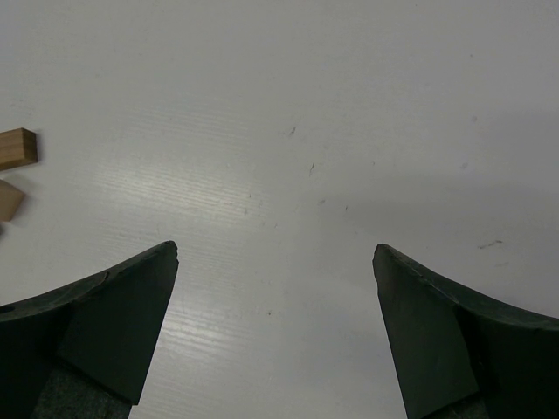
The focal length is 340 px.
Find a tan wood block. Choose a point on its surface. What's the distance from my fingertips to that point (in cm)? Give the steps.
Where the fingertips would meet: at (274, 250), depth ≈ 14.9 cm
Tan wood block: at (18, 143), depth ≈ 30.3 cm
Forward = object depth - fingertip depth = 30.3 - 14.9 = 15.4 cm
Right of the fingertips ≈ -23.4 cm
Down from the fingertips ≈ -7.6 cm
Distance = √(forward² + right² + down²) = √(15.4² + (-23.4)² + (-7.6)²) = 29.0 cm
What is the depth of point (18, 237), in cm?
30.7
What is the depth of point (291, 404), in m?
0.264
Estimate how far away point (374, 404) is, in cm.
25.7
